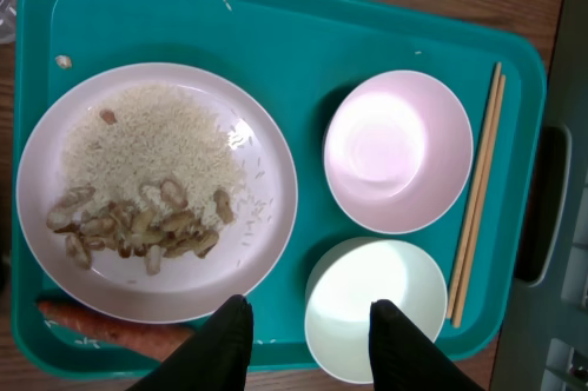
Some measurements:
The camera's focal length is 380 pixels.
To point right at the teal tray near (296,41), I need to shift 0.5in to the left and 1.5in up.
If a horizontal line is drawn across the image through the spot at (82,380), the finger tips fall above it.
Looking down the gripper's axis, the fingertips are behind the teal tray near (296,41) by 9.5in.
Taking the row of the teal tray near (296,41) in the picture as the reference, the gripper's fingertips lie below it.
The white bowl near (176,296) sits 9.2in from the gripper's fingertips.
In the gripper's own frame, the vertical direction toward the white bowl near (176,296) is down.
